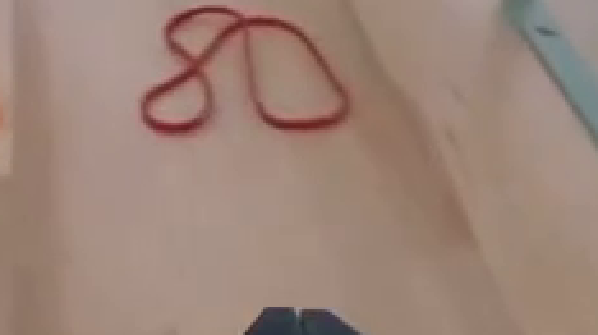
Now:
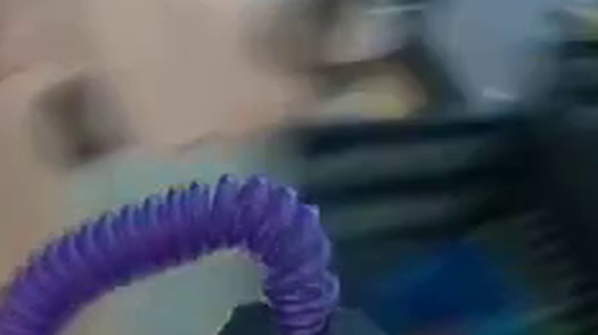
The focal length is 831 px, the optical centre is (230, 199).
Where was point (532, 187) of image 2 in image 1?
out of view
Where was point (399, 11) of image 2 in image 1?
out of view
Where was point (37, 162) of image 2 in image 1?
out of view
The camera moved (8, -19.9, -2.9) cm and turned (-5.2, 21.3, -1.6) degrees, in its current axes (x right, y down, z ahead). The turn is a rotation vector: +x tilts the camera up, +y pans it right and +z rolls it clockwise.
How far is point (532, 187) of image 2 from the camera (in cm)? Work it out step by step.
In image 1: out of view, so can't triangulate
Depth ~ 27.8 cm
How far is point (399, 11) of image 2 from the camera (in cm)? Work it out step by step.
In image 1: out of view, so can't triangulate
Depth ~ 61.3 cm
